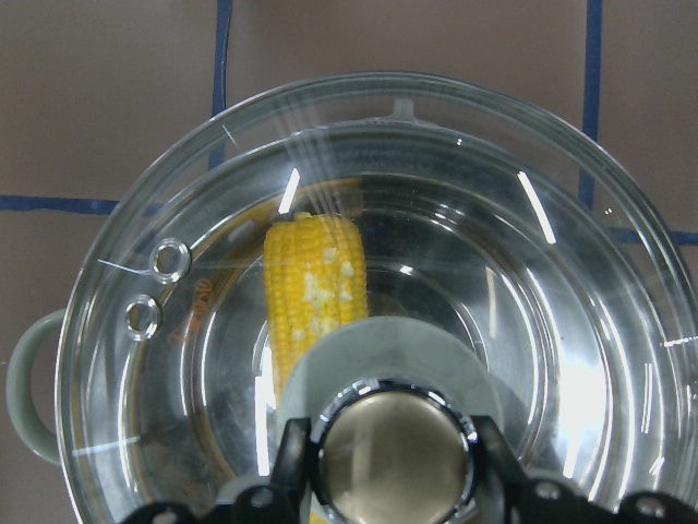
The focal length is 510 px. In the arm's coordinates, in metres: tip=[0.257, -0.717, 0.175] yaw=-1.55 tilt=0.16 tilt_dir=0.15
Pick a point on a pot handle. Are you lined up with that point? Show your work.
Pot handle: pixel (39, 439)
Spot straight below the gripper: (388, 444)
Error right in the image ≈ -0.145 m
Error up in the image ≈ -0.011 m
Image right, in the arm's axes = (cos(yaw), sin(yaw)) = (cos(-1.55), sin(-1.55)) = (0.021, -1.000)
Image up, in the arm's axes = (-sin(yaw), cos(yaw)) = (1.000, 0.021)
Move = error right · image right + error up · image up = -0.145 · (0.021, -1.000) + (-0.011) · (1.000, 0.021) = (-0.014, 0.145) m
New position = tip + move = (0.257, -0.717) + (-0.014, 0.145) = (0.243, -0.572) m
Length of the move = √((-0.014)² + 0.145²) = 0.146 m
Lined up (within 0.02 m)? 0.146 ≥ 0.02, so no
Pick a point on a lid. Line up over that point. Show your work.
Lid: pixel (454, 175)
Spot straight below the gripper: (388, 444)
Error right in the image ≈ 0.031 m
Error up in the image ≈ 0.095 m
Image right, in the arm's axes = (cos(yaw), sin(yaw)) = (cos(-1.55), sin(-1.55)) = (0.021, -1.000)
Image up, in the arm's axes = (-sin(yaw), cos(yaw)) = (1.000, 0.021)
Move = error right · image right + error up · image up = 0.031 · (0.021, -1.000) + 0.095 · (1.000, 0.021) = (0.096, -0.029) m
New position = tip + move = (0.257, -0.717) + (0.096, -0.029) = (0.353, -0.746) m
Length of the move = √(0.096² + (-0.029)²) = 0.100 m
Lined up to begin with (within 0.02 m)? 0.100 ≥ 0.02, so no
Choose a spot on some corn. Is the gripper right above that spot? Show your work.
Corn: pixel (313, 253)
Spot straight below the gripper: (388, 444)
Error right in the image ≈ -0.030 m
Error up in the image ≈ 0.066 m
Image right, in the arm's axes = (cos(yaw), sin(yaw)) = (cos(-1.55), sin(-1.55)) = (0.021, -1.000)
Image up, in the arm's axes = (-sin(yaw), cos(yaw)) = (1.000, 0.021)
Move = error right · image right + error up · image up = -0.030 · (0.021, -1.000) + 0.066 · (1.000, 0.021) = (0.065, 0.031) m
New position = tip + move = (0.257, -0.717) + (0.065, 0.031) = (0.322, -0.686) m
Length of the move = √(0.065² + 0.031²) = 0.072 m
Lined up (within 0.02 m)? 0.072 ≥ 0.02, so no
